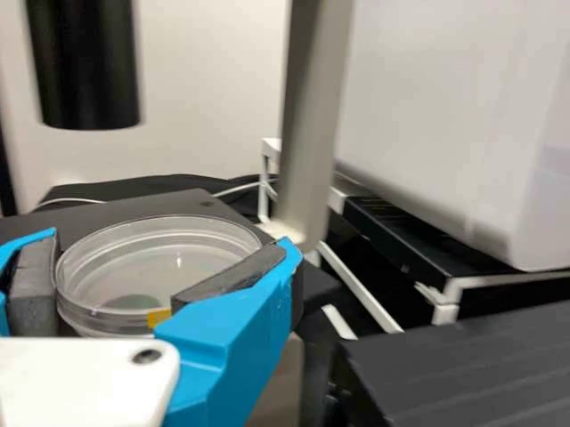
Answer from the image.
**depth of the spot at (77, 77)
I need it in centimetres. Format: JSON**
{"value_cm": 15.0}

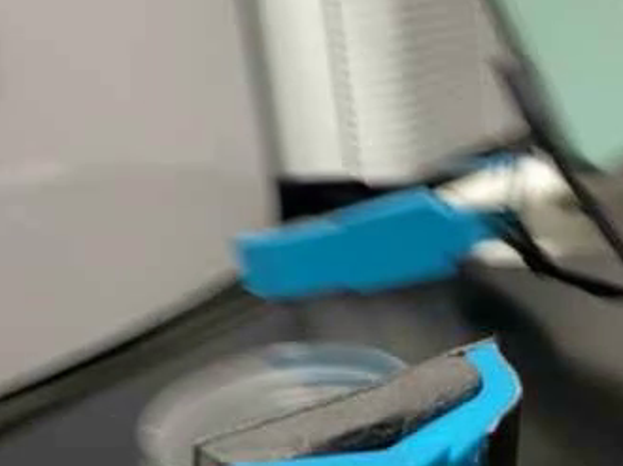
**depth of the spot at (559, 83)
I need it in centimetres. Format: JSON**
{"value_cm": 23.9}

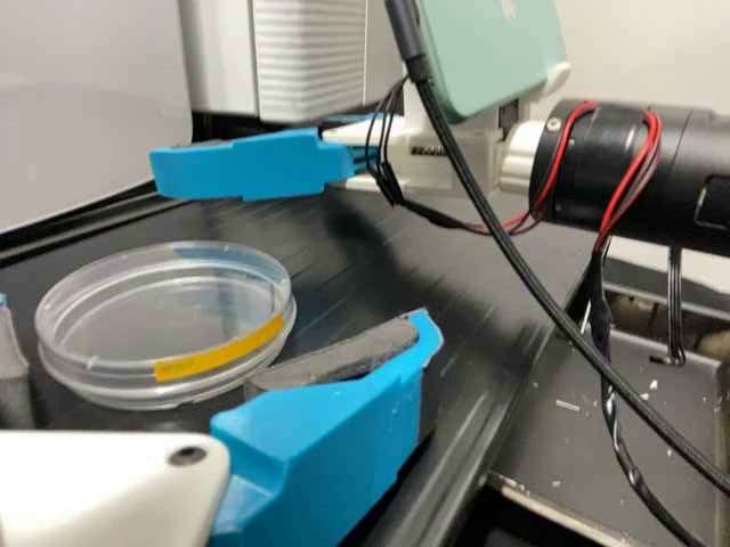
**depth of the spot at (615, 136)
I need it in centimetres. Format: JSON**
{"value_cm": 20.0}

